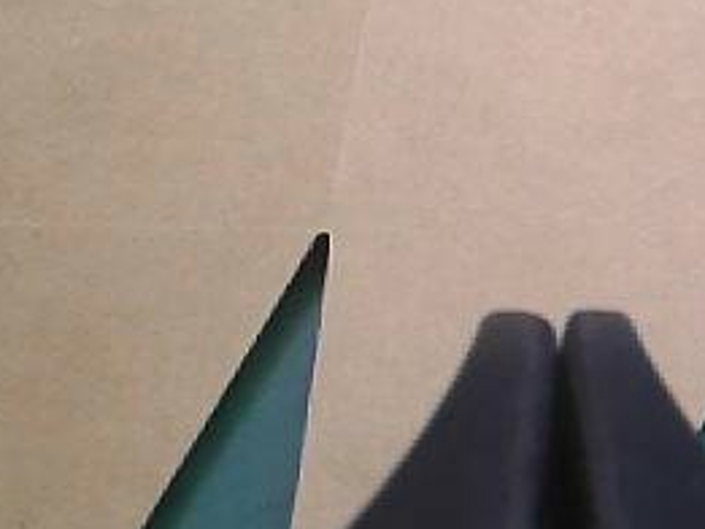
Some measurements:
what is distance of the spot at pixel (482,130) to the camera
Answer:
~0.346 metres
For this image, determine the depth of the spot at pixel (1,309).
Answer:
~0.325 metres
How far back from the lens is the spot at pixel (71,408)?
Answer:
~0.308 metres
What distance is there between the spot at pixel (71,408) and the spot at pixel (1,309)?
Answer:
~0.034 metres
